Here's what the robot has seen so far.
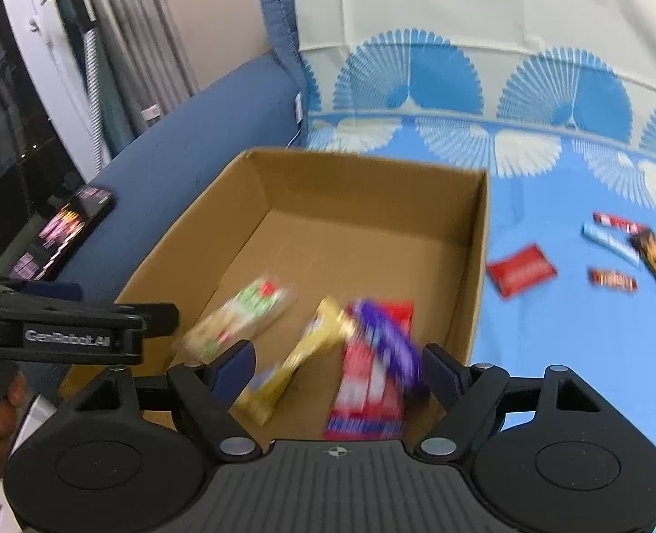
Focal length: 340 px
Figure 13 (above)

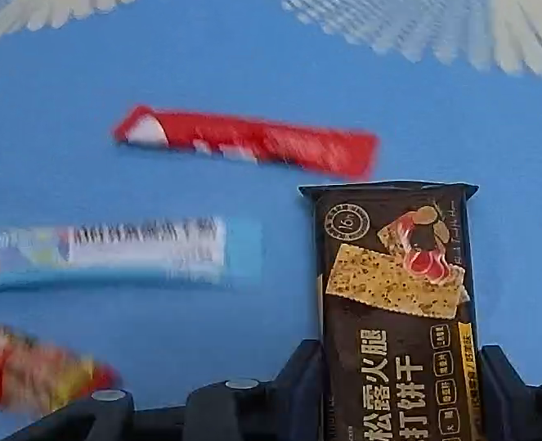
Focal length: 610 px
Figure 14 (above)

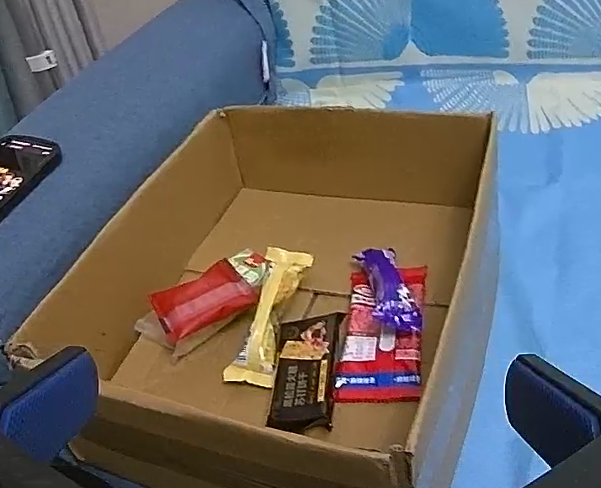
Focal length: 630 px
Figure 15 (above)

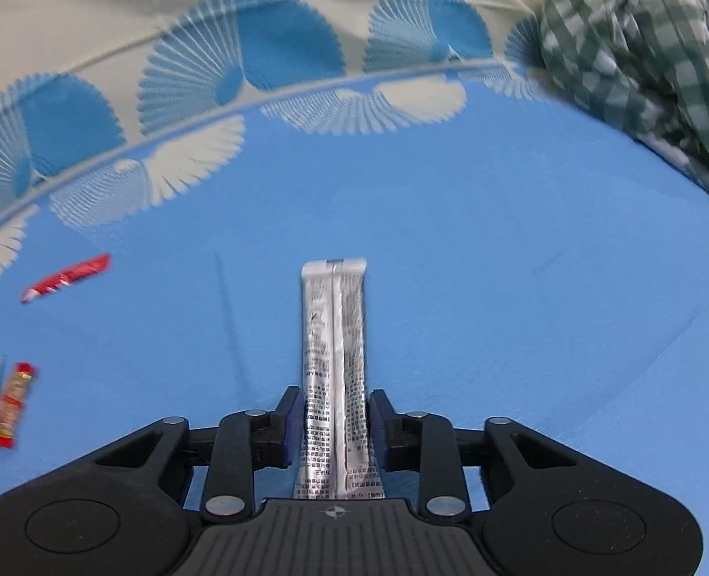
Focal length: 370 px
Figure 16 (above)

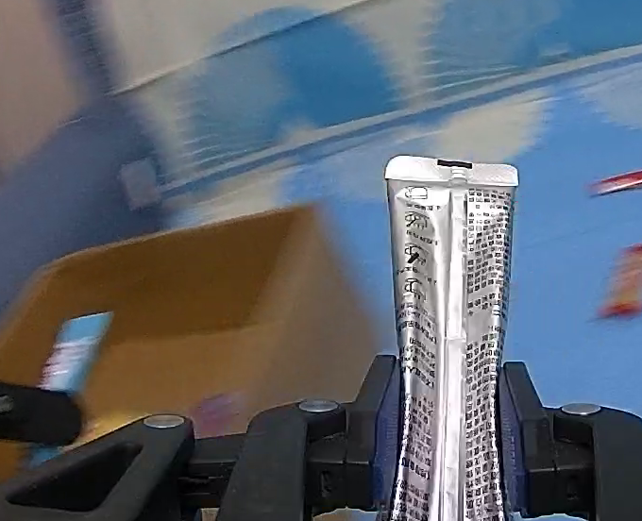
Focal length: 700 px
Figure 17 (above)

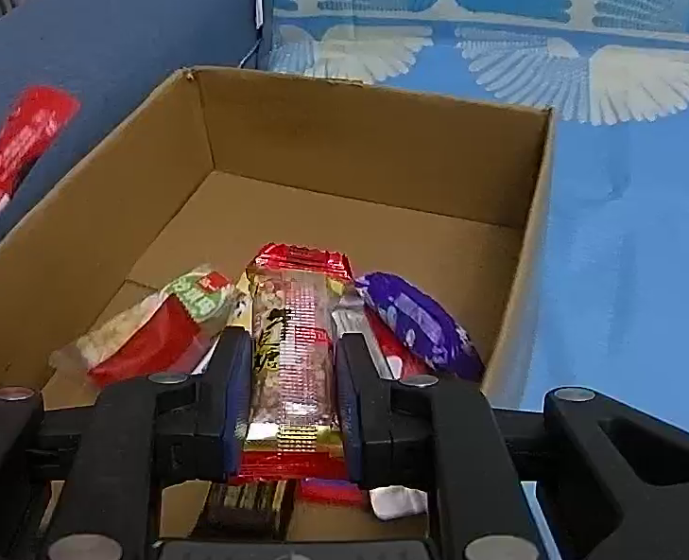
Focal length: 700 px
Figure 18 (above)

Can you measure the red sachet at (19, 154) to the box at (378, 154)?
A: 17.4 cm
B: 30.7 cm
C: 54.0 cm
B: 30.7 cm
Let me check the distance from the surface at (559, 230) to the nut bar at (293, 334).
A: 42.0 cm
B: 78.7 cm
A: 42.0 cm
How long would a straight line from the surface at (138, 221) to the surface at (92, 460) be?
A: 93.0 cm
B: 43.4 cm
B: 43.4 cm
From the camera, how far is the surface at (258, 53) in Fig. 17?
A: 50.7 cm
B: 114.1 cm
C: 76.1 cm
C: 76.1 cm
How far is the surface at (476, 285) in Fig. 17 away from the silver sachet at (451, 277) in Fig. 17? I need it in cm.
0.6 cm
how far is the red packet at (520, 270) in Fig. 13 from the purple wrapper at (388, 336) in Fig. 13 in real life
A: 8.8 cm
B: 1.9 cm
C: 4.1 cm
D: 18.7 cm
D: 18.7 cm
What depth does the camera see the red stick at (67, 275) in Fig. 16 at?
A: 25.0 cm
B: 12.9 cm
A: 25.0 cm
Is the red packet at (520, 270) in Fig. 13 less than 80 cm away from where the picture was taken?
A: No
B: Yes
B: Yes
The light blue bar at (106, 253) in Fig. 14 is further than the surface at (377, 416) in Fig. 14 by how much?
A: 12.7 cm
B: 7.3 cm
B: 7.3 cm
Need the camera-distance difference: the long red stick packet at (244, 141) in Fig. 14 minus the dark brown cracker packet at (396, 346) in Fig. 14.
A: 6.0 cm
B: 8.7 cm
B: 8.7 cm
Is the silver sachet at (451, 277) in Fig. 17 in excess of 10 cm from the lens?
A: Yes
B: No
A: Yes
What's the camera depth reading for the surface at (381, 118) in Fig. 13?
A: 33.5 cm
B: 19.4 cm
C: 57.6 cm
C: 57.6 cm
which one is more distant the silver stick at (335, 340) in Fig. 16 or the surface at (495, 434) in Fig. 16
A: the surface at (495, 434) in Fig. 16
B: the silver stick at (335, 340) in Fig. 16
B: the silver stick at (335, 340) in Fig. 16
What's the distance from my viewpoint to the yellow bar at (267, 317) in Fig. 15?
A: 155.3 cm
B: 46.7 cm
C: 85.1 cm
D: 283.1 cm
B: 46.7 cm
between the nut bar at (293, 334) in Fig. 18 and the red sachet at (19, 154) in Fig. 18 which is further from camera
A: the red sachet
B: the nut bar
A: the red sachet
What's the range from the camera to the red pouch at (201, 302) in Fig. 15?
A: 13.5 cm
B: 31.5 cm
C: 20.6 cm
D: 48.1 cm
D: 48.1 cm
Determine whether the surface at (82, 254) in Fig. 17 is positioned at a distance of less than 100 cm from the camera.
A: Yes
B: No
A: Yes
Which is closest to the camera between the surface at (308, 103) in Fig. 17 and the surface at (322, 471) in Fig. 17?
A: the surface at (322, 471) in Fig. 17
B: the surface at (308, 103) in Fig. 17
A: the surface at (322, 471) in Fig. 17
